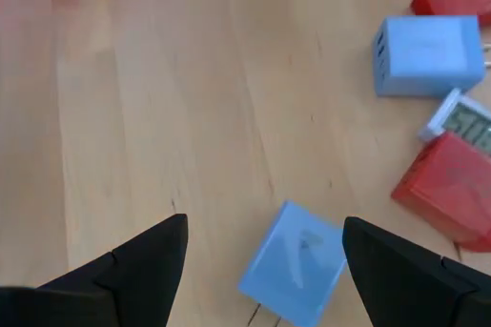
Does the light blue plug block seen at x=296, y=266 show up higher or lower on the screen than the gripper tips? lower
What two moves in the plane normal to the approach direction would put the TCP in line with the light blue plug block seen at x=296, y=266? 2.2 cm right, then 4.6 cm down
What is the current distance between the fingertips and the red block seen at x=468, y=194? 13.0 cm
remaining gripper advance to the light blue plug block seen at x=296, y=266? 4.0 cm
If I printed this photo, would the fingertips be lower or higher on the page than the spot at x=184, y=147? lower
